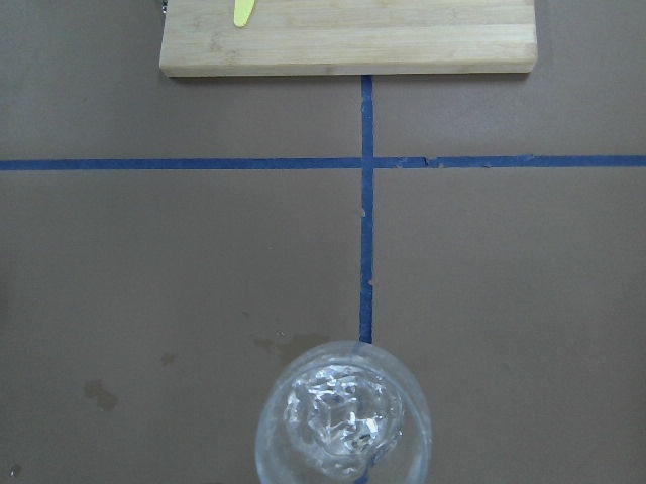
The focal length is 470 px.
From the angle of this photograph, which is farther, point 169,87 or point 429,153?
point 169,87

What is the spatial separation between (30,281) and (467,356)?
1.225 feet

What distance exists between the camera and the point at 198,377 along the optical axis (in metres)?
0.376

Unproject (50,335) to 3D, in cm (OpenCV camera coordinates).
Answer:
(-23.1, 8.0, 39.4)

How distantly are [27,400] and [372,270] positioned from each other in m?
0.304

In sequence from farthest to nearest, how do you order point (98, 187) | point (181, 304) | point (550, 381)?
point (98, 187) → point (181, 304) → point (550, 381)

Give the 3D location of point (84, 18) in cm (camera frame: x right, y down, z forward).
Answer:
(-23.8, -22.0, 46.1)

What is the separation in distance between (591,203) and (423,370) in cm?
19.3

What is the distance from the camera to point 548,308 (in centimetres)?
36.3

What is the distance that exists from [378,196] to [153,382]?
0.239 m

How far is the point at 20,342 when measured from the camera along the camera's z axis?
395 millimetres

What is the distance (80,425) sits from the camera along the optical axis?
0.376 m

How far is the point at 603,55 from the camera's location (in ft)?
1.326

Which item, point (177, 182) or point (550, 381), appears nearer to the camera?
point (550, 381)

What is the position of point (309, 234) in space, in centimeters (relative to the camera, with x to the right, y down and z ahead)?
(-1.2, -0.5, 39.3)

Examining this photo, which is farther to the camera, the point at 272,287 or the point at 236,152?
the point at 236,152

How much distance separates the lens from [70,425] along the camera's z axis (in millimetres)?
376

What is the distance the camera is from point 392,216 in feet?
1.279

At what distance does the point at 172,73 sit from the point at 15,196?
0.596ft

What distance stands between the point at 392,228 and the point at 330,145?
0.091 m

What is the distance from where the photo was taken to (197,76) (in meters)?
0.432

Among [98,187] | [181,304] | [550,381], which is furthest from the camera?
[98,187]

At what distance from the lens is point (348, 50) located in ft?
1.336
